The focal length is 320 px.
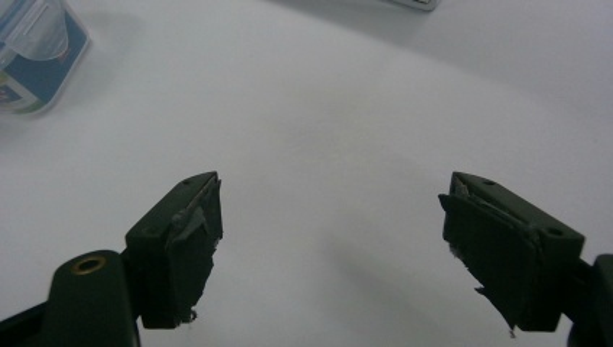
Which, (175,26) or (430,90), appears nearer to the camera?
(430,90)

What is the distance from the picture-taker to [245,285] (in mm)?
147

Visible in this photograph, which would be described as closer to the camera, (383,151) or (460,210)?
(460,210)

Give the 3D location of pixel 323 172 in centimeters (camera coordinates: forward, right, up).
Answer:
(17.1, 0.9, 0.0)

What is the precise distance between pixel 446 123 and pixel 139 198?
17.7cm

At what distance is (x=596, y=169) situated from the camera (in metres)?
0.166

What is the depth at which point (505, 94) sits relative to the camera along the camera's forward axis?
0.623 ft

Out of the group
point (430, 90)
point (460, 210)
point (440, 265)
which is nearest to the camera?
point (460, 210)

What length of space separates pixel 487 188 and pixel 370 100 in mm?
119

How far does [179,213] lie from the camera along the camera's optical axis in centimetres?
7.3

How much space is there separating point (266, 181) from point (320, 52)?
0.100 meters

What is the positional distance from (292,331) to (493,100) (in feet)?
0.565

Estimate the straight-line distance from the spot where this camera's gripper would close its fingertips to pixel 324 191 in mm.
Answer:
54

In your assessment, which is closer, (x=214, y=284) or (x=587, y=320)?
(x=587, y=320)

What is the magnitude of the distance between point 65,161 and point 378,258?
183mm

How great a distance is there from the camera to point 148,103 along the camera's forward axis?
0.649 feet

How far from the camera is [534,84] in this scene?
0.193m

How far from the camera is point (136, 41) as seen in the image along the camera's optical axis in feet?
0.739

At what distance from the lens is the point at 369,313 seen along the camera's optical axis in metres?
0.140

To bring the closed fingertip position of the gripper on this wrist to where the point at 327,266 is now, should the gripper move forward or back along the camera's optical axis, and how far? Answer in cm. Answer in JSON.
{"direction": "forward", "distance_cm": 3.7}

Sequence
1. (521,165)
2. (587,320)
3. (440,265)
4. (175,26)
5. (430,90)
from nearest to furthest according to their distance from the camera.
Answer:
(587,320) < (440,265) < (521,165) < (430,90) < (175,26)

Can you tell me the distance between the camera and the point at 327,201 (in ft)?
0.538

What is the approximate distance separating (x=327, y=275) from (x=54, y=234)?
14.2 cm

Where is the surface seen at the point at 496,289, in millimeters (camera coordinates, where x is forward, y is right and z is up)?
(76, 46, -28)

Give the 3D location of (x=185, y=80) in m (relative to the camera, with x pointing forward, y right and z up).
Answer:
(0.205, -0.079, 0.061)

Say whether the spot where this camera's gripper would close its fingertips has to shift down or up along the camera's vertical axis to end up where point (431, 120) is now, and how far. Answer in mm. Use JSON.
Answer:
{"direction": "up", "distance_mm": 37}

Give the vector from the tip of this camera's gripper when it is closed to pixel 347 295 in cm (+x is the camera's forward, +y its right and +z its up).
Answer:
(3.1, 1.0, -5.0)
